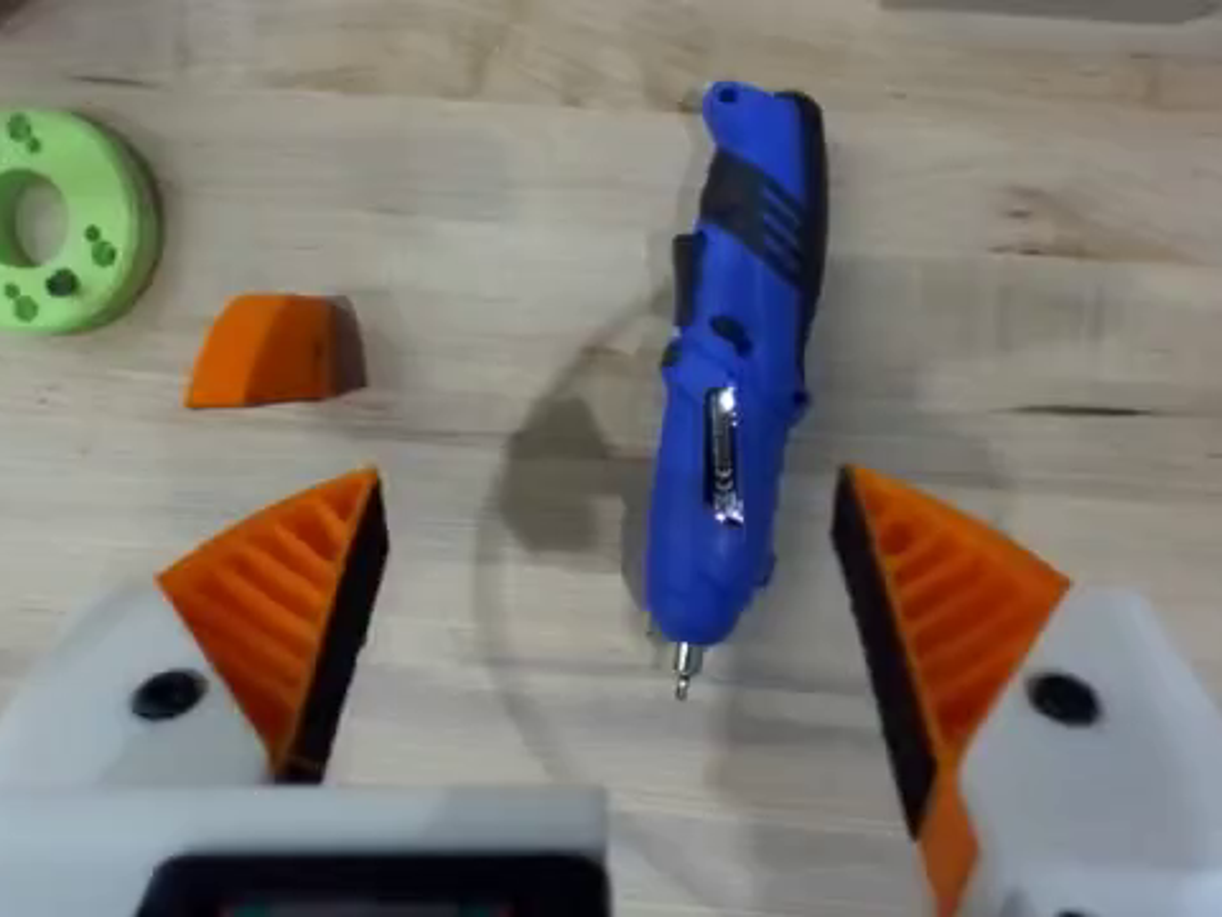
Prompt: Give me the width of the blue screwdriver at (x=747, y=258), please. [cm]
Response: 5 centimeters

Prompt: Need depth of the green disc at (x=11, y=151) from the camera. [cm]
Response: 36 centimeters

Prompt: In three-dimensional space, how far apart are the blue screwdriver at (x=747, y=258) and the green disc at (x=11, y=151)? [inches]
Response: 11 inches

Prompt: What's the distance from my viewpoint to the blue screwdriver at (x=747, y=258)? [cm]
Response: 33 centimeters

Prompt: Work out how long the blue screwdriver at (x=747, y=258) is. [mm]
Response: 196 millimeters

